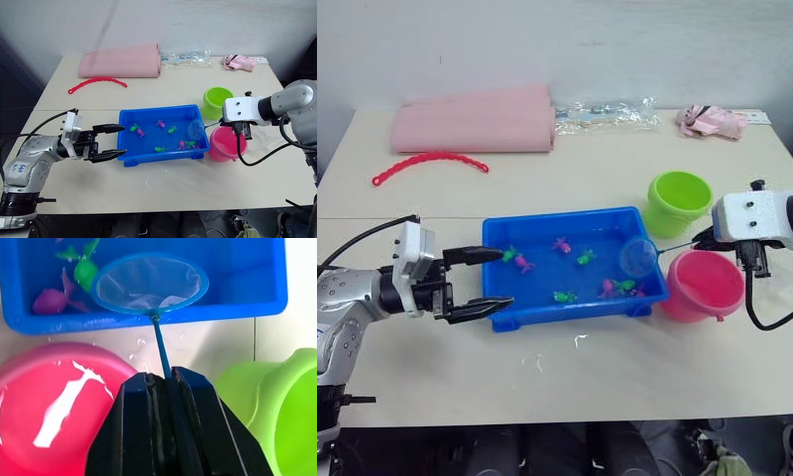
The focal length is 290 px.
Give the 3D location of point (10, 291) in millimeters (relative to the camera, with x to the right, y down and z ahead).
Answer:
(-82, -36, 158)

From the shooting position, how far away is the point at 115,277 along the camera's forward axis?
18.1 cm

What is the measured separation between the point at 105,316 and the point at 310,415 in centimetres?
20.7

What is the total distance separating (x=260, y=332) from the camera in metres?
0.310

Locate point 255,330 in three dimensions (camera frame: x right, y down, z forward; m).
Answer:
(0.099, -0.027, 0.306)

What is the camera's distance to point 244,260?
261mm

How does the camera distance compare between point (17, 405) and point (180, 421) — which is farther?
point (17, 405)

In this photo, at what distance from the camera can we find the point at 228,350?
0.962 ft

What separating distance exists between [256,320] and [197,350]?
0.074m

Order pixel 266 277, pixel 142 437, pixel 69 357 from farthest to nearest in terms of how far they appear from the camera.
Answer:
pixel 266 277
pixel 69 357
pixel 142 437

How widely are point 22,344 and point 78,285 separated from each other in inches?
2.42

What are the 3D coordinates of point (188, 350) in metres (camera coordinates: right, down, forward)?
(0.027, -0.006, 0.274)

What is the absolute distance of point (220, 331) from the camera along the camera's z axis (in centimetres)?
28.6

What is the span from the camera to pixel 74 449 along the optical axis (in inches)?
9.01

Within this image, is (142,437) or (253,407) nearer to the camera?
(142,437)

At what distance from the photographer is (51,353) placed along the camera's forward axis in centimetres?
16.4

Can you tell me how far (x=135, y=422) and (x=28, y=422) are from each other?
0.585ft

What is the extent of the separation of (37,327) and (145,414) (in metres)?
0.123

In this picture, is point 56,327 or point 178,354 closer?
point 56,327

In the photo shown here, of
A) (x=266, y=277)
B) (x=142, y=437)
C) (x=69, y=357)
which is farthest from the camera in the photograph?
(x=266, y=277)

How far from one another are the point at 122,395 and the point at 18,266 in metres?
0.127

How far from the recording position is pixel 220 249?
0.270 m

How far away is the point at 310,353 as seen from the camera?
22.6 centimetres
